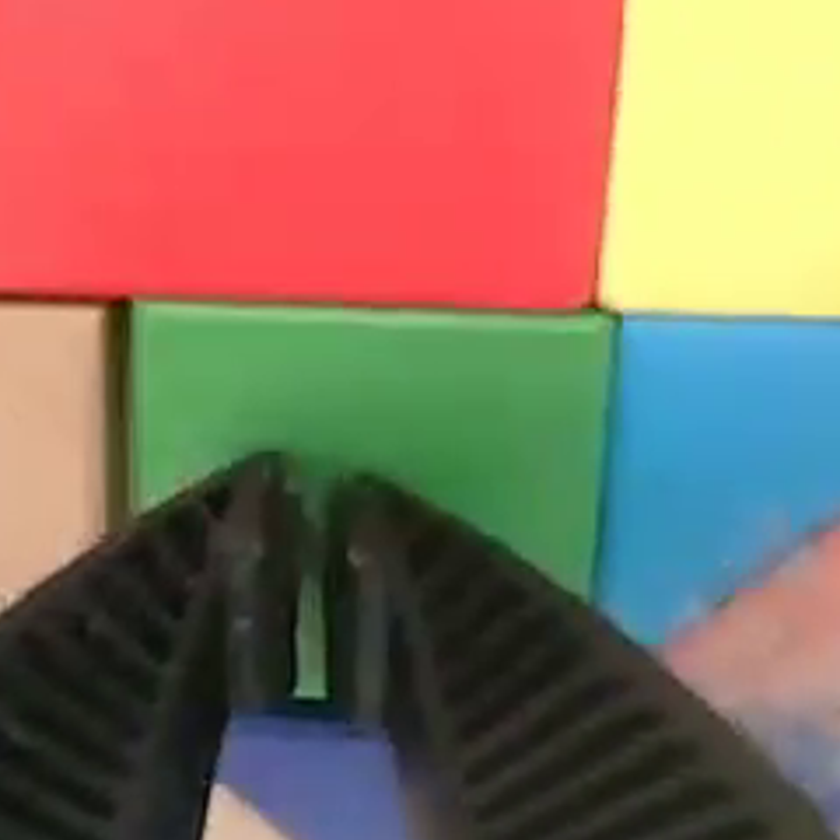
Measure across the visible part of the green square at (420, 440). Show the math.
Real size ≈ 3.6 cm
Opposite edges: (129, 418), (600, 455)
Size in pixels = √((600 − 129)² + (455 − 418)²) = 472 px
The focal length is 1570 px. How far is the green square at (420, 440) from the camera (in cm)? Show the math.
Distance = focal length × real size ÷ size in pixels = 1570 × 3.6 ÷ 472 = 12.0 cm
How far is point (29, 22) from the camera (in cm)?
10.5
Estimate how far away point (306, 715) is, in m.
0.126
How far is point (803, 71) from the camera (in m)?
0.107
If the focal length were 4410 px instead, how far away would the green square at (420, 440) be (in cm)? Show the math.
Distance = focal length × real size ÷ size in pixels = 4410 × 3.6 ÷ 472 = 33.6 cm
